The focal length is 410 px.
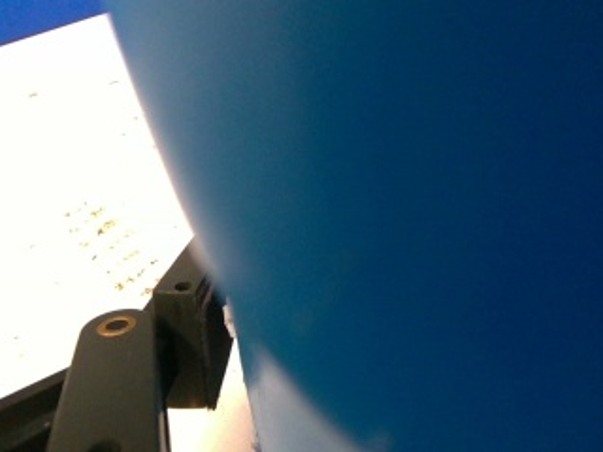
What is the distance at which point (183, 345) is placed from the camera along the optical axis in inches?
3.25

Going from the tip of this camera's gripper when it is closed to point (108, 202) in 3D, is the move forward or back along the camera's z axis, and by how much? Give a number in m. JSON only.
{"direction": "forward", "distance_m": 0.097}

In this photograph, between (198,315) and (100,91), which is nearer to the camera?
(198,315)

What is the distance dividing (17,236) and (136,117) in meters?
0.100

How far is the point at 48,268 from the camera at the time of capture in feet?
0.599

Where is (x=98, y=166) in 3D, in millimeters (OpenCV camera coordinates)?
(-111, -33, 226)

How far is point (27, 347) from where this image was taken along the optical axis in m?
0.159

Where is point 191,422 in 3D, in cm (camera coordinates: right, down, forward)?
(-3.8, 6.8, 14.2)

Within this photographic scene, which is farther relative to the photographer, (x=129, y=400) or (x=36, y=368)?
(x=36, y=368)

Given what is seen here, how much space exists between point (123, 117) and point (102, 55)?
0.085 metres

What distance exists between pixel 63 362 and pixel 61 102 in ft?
0.599

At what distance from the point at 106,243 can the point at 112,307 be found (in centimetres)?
3.6

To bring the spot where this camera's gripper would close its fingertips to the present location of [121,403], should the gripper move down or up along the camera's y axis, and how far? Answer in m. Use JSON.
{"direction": "down", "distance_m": 0.017}

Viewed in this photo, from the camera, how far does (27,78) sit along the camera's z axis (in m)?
0.282

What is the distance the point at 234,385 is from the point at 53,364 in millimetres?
70

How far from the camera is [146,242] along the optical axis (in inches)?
7.60

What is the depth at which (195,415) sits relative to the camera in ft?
0.472

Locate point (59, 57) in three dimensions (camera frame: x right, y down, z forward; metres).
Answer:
(-0.177, -0.124, 0.301)

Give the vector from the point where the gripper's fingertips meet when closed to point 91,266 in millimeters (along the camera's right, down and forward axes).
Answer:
(-105, 10, 72)

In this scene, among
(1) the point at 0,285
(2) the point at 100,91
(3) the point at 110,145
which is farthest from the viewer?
(2) the point at 100,91

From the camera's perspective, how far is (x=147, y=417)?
0.182ft

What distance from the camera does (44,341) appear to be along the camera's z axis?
161 millimetres

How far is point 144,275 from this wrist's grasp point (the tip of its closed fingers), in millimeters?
106

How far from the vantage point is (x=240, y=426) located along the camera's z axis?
0.134 m

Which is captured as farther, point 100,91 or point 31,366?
point 100,91

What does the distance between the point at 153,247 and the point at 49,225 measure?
0.179 ft

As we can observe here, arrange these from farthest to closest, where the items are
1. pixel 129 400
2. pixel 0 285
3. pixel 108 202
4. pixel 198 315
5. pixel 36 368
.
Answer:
1. pixel 108 202
2. pixel 0 285
3. pixel 36 368
4. pixel 198 315
5. pixel 129 400
